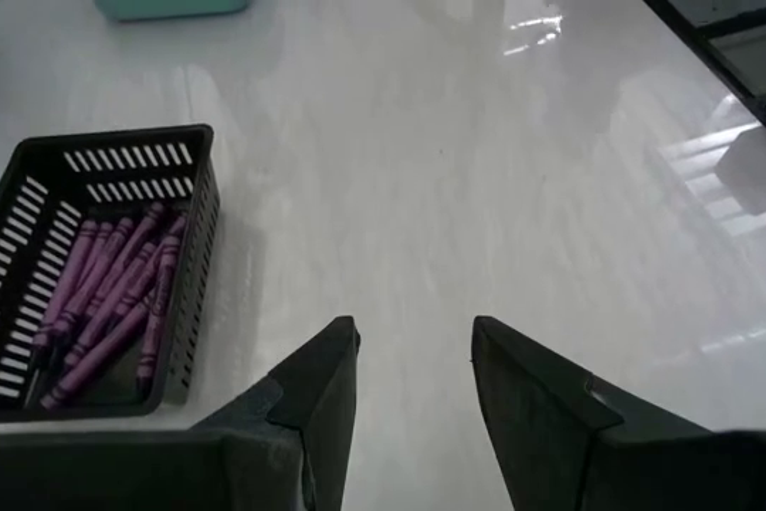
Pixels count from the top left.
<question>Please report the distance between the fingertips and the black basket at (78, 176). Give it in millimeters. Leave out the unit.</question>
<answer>263</answer>
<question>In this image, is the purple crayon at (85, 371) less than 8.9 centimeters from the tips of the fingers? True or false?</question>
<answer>False</answer>
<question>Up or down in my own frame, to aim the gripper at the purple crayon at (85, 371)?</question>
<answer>down</answer>
